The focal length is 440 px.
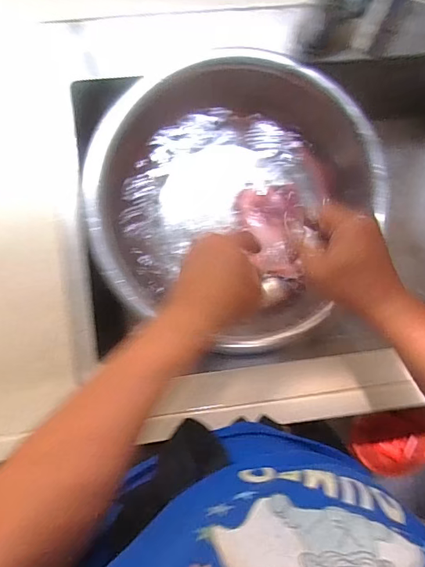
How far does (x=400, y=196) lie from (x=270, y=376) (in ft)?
1.51

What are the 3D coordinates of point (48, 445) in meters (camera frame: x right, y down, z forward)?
(-0.117, 0.116, 0.313)

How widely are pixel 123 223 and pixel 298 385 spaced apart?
317 millimetres

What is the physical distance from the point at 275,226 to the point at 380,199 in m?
0.15

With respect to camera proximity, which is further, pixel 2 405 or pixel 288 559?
pixel 2 405

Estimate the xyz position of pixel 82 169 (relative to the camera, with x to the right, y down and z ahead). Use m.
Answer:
(-0.157, -0.138, 0.532)

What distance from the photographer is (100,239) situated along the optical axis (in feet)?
1.74

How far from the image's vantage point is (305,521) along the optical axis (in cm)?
29.3

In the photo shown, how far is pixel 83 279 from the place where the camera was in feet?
1.77

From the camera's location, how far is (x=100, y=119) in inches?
20.93

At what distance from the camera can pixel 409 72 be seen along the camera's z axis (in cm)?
78.9

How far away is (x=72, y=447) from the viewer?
0.31m

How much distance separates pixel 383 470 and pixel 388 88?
0.98m

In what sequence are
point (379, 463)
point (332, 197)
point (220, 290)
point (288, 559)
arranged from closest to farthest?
point (288, 559) < point (220, 290) < point (332, 197) < point (379, 463)

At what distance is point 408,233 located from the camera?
0.80 m

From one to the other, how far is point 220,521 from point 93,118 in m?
0.48

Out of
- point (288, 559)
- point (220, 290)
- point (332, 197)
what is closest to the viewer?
point (288, 559)

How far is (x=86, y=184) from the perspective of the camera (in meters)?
0.53

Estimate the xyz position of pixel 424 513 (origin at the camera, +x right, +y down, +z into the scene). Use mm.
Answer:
(587, 639, 1218)

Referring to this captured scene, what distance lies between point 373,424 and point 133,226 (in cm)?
99.6

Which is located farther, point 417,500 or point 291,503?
point 417,500

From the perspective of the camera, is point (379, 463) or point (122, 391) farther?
point (379, 463)

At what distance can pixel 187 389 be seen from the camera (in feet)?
1.76
